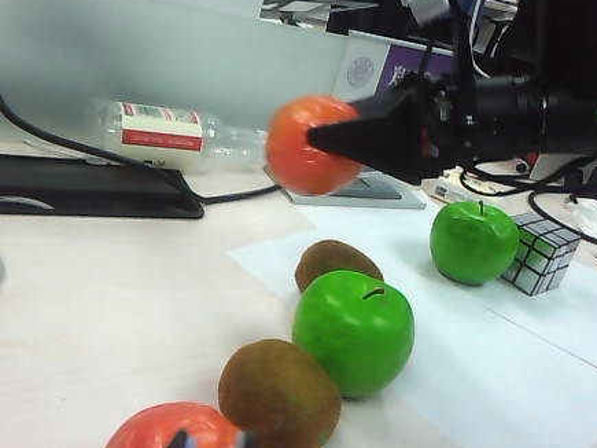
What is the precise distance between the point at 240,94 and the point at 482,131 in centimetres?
34.5

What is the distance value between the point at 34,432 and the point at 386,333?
0.679 ft

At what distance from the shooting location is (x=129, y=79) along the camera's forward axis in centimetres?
63.6

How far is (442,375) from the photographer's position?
1.564 ft

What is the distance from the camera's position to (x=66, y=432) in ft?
1.112

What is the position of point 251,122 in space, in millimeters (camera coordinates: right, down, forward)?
(-55, -118, 722)

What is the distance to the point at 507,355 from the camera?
0.525 metres

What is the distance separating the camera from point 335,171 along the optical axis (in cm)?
44.2

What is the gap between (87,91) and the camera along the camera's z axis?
2.051ft

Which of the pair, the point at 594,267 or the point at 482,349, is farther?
the point at 594,267

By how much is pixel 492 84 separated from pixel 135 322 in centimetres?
29.4

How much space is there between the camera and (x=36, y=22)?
0.570 meters

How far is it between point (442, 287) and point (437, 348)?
0.100m

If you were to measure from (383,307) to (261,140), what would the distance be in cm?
34.2

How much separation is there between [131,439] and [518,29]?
1.032 meters

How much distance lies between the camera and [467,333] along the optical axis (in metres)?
0.537

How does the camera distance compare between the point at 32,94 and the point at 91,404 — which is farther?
the point at 32,94

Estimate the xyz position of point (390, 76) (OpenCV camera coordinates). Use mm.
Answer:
(112, -181, 759)

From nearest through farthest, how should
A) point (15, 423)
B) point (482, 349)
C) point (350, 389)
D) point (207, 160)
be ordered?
point (15, 423), point (350, 389), point (482, 349), point (207, 160)

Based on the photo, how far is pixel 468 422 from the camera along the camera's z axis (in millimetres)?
439

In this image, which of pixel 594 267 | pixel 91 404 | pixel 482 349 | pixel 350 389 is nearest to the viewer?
pixel 91 404

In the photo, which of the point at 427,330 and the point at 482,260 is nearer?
the point at 427,330

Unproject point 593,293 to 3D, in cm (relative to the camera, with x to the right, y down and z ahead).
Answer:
(30.9, 7.2, 67.3)
